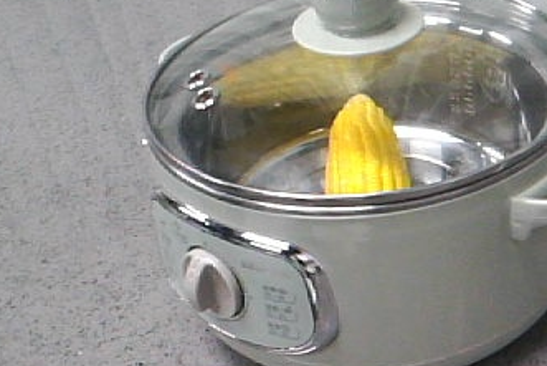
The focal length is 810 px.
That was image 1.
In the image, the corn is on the right.
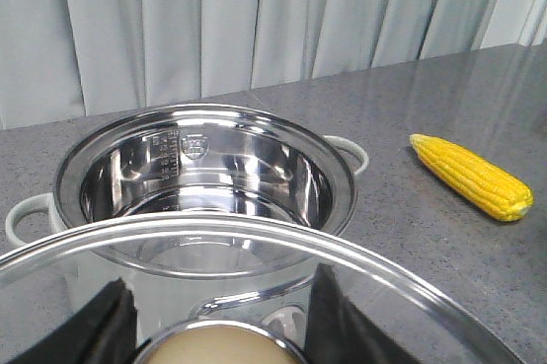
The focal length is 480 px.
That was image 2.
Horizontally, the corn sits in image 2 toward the right.
